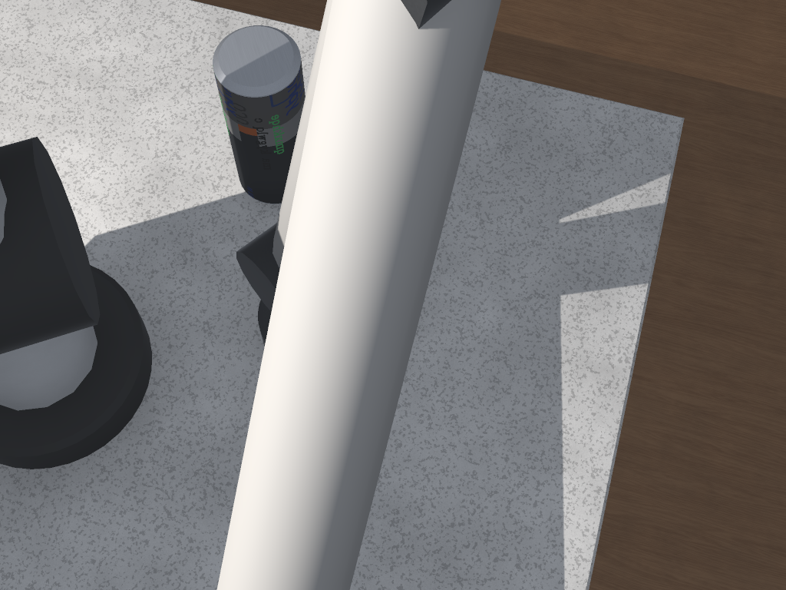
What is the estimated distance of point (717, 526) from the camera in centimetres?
139.3

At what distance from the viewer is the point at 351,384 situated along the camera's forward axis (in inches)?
11.08

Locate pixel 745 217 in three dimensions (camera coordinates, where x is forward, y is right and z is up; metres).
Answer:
(1.597, 0.548, 0.120)

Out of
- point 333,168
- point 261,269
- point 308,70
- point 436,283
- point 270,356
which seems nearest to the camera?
point 333,168

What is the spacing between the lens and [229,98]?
24.31 inches

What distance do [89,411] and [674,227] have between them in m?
1.161

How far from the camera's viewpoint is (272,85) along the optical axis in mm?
606

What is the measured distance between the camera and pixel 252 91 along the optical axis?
60.5 cm

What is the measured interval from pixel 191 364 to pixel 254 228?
0.108 meters

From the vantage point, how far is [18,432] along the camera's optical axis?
0.616 metres

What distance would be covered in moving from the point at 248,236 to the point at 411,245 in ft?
1.501

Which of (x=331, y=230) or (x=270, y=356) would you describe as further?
(x=270, y=356)

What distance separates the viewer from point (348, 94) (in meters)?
0.254

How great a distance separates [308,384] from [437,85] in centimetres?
8.9

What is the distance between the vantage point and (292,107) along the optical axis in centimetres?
63.3

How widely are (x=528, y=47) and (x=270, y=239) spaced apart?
1262 mm

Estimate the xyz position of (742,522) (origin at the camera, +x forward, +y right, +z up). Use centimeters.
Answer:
(139.5, 47.5, -30.9)

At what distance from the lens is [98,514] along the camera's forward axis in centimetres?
63.1

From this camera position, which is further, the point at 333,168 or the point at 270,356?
the point at 270,356

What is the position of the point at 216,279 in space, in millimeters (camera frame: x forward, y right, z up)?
(700, -120, 11)

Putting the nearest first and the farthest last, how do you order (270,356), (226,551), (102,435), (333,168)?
(333,168) < (270,356) < (226,551) < (102,435)

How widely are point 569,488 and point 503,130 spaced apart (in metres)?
0.267

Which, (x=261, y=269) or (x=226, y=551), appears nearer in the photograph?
(x=226, y=551)
